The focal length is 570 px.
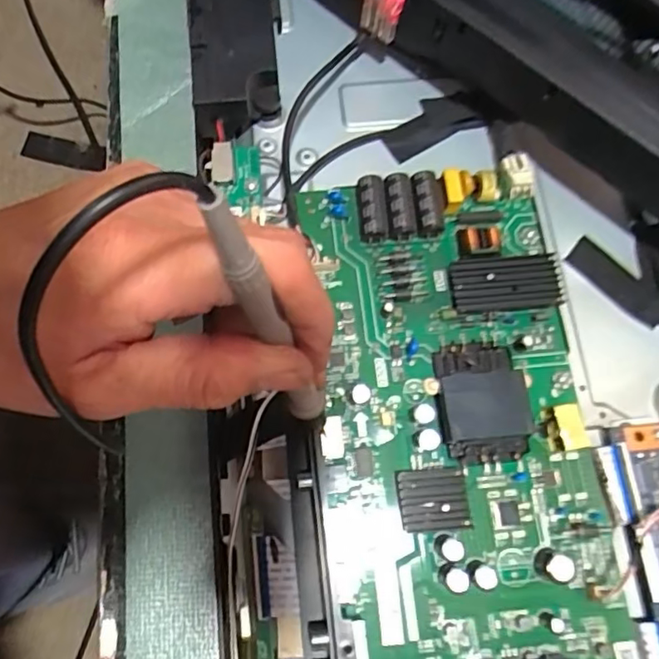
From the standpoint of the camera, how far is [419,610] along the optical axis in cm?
24.0

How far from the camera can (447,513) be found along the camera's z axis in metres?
0.243

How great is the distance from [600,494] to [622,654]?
62 millimetres

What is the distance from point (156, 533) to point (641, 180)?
0.293m

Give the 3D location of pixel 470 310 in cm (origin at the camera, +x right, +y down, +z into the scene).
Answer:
(6.8, -0.9, 27.6)

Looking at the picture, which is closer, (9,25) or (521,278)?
(521,278)

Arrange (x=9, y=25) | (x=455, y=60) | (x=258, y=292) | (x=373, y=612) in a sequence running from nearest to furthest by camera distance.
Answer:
(x=258, y=292) → (x=373, y=612) → (x=455, y=60) → (x=9, y=25)

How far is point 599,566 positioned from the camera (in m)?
0.248

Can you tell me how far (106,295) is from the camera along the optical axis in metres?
0.141

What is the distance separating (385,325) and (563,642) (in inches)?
5.93

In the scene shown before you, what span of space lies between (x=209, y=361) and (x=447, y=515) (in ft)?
0.446

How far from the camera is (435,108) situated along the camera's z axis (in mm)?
320

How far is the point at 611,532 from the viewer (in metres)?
0.253

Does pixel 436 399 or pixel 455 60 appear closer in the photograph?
pixel 436 399

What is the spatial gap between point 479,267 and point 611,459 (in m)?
0.104

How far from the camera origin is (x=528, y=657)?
0.235 m

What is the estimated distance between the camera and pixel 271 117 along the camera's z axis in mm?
304

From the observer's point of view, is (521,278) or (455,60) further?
(455,60)

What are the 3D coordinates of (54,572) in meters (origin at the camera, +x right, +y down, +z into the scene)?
(-0.234, 0.206, 0.480)

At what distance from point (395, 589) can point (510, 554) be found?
0.052 meters

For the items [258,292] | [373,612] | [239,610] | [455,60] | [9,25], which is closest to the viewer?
[258,292]

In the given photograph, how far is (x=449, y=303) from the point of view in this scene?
0.905ft

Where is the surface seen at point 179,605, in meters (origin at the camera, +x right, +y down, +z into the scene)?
(-0.074, 0.136, 0.281)
